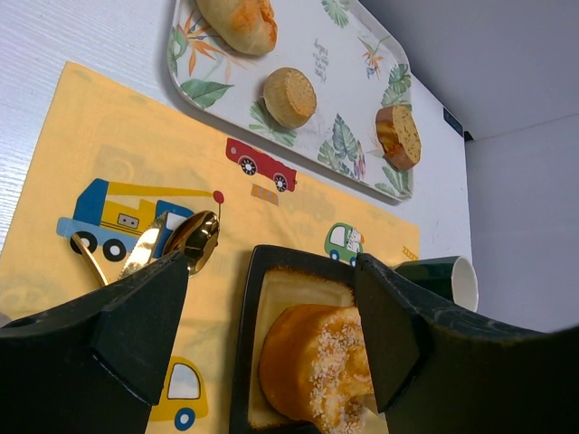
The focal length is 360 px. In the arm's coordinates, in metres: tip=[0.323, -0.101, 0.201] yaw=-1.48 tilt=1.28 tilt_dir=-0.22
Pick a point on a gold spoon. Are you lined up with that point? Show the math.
Gold spoon: pixel (192, 237)
Spot straight below the gripper: (113, 285)
Offset right in the picture ≈ 0.050 m
Offset up in the picture ≈ 0.042 m
Picture right, in the arm's axes = (cos(yaw), sin(yaw)) = (cos(-1.48), sin(-1.48)) = (0.091, -0.996)
Picture up, in the arm's axes = (-sin(yaw), cos(yaw)) = (0.996, 0.091)
Move = offset right × picture right + offset up × picture up = 0.050 × (0.091, -0.996) + 0.042 × (0.996, 0.091) = (0.046, -0.046) m
New position = tip + move = (0.323, -0.101) + (0.046, -0.046) = (0.369, -0.147) m
Distance to move = √(0.046² + (-0.046)²) = 0.065 m
Lined up (within 0.02 m)? 0.065 ≥ 0.02, so no
